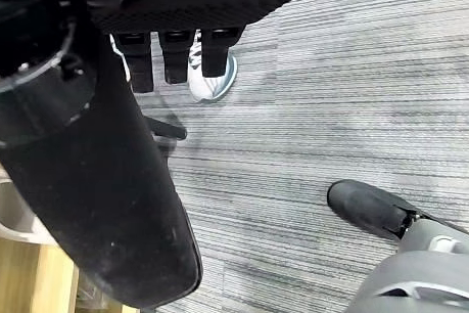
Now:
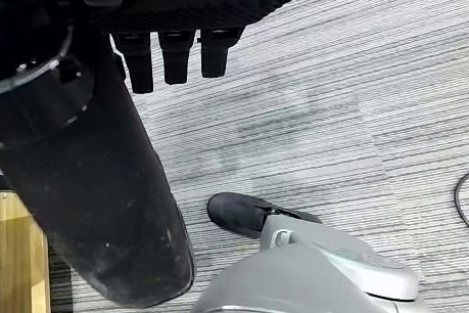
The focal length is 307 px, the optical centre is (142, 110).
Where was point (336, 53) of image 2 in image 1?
out of view
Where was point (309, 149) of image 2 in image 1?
out of view
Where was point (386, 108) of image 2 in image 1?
out of view
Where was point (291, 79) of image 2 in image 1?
out of view
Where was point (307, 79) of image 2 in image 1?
out of view
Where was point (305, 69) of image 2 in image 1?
out of view
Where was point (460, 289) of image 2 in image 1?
out of view
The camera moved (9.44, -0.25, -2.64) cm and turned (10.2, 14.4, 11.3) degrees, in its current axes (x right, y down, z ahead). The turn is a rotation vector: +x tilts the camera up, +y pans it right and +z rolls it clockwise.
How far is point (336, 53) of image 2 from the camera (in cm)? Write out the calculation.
Same point in image 1: out of view, so can't triangulate
Estimated depth ≈ 59.9 cm
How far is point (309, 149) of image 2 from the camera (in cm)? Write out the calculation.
Same point in image 1: out of view, so can't triangulate
Estimated depth ≈ 57.2 cm
